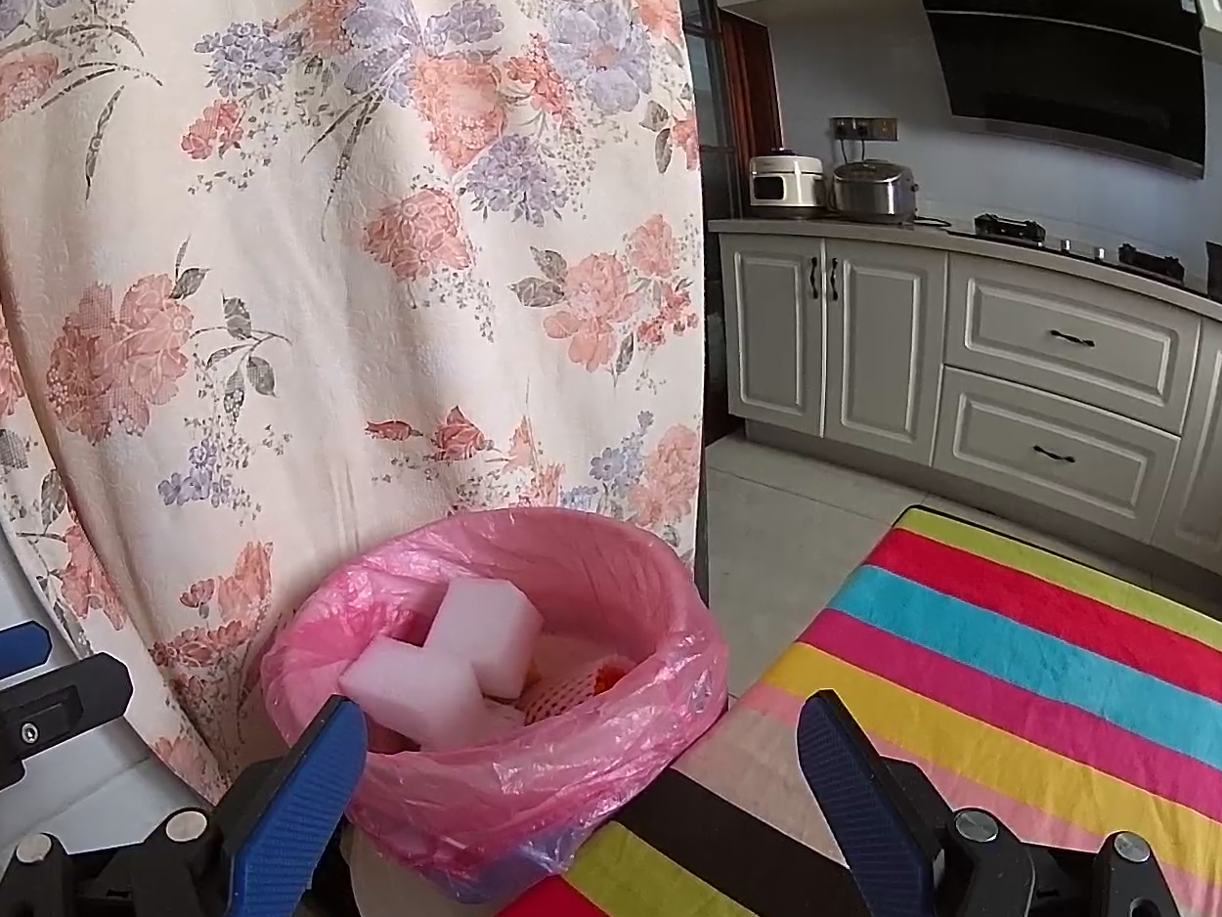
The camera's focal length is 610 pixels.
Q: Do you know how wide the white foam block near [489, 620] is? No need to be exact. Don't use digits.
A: seven centimetres
